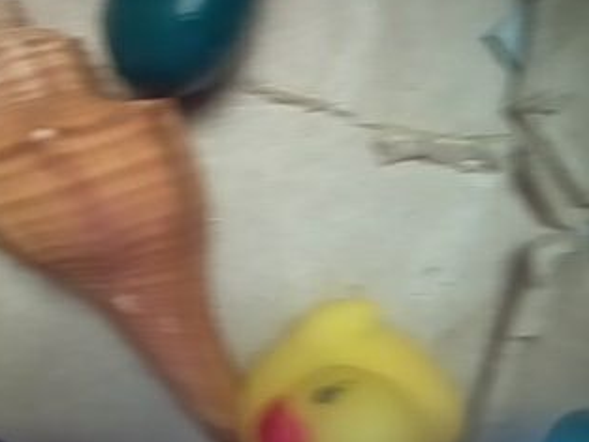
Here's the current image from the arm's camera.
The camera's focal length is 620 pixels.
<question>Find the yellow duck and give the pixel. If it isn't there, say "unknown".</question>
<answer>x=350, y=414</answer>
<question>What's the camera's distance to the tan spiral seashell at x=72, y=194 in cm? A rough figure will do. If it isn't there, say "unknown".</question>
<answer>It's 8 centimetres away.</answer>
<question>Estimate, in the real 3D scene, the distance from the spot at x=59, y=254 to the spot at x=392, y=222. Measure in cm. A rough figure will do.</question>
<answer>About 5 centimetres apart.</answer>
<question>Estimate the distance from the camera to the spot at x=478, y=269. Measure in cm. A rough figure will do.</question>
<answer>Its depth is about 11 centimetres.</answer>
